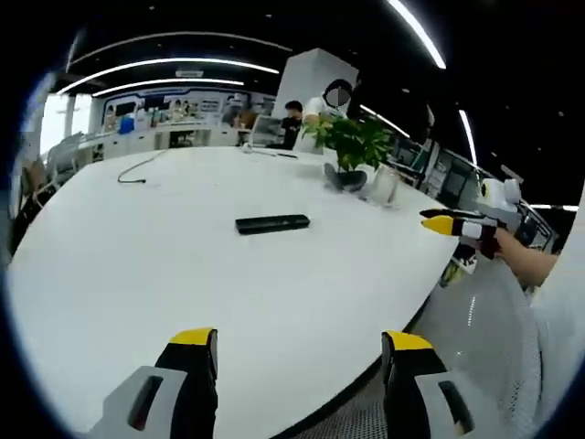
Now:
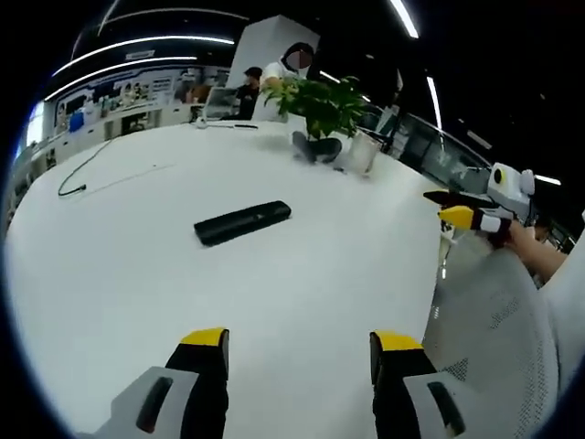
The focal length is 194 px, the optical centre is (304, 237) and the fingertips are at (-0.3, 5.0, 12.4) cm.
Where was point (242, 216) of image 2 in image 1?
[272, 220]
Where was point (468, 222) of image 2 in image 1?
[449, 228]
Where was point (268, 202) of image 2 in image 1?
[293, 214]
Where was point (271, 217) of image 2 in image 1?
[294, 224]
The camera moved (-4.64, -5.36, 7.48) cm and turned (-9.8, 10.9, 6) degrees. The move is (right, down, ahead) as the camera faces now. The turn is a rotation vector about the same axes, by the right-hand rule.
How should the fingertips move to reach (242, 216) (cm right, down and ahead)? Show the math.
Match in image 1: (272, 220)
Lens distortion: small
Without the rotation = (272, 220) rotated by (9.8, -10.9, -6) degrees = (227, 190)
Disparity in y = 190 - 216 = -26 px
Pixels from centre = 190 - 237 = -47 px
Depth = (focal length * move down - pixels from centre * move ahead) / disparity = (194 * (-5.36) - (-47) * 7.48) / (-26) = (-1039.84 - (-351.56)) / (-26) = -688.28 / (-26) = 26.5 cm
Right of the camera: about -8.8 cm
Down from the camera: about -3.1 cm
From the fingertips = (right, down, depth) - fingertips = (-8.8, -3.1, 26.5) - (-0.3, 5.0, 12.4) = (-8.5, -8.1, 14.1) cm
Between the fingers? no
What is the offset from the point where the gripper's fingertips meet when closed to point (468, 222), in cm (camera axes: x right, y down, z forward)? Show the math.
Match in image 1: (449, 228)
Lens distortion: too large to triangulate
Depth: about 18.3 cm
Right of the camera: about 21.2 cm
Down from the camera: about -2.0 cm
From the fingertips = (right, down, depth) - fingertips = (21.2, -2.0, 18.3) - (-0.3, 5.0, 12.4) = (21.5, -7.0, 5.9) cm
Between the fingers? no
